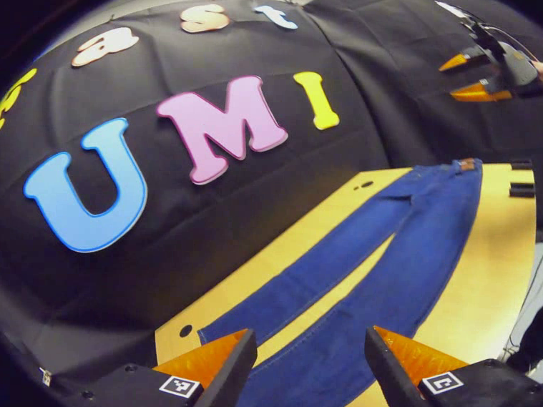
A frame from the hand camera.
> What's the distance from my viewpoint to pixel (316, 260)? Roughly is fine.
Roughly 50 cm.
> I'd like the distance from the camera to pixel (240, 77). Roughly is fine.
Roughly 57 cm.
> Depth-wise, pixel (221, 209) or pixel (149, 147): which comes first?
Pixel (149, 147).
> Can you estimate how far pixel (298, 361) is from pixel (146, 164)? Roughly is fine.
Roughly 55 cm.
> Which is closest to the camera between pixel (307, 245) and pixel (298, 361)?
Pixel (298, 361).
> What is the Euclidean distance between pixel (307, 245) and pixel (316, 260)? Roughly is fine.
Roughly 8 cm.
